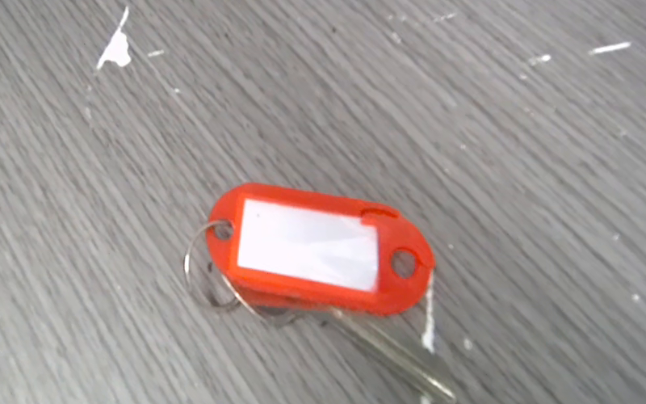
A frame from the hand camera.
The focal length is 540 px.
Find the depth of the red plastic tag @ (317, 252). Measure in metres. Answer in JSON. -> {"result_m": 0.117}
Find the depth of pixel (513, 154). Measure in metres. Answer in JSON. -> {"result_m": 0.142}
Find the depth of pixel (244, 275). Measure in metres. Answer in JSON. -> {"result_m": 0.114}
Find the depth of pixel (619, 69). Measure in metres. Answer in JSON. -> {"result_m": 0.156}
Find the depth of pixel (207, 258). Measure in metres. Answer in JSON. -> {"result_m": 0.122}
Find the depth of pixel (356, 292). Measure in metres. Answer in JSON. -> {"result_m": 0.116}
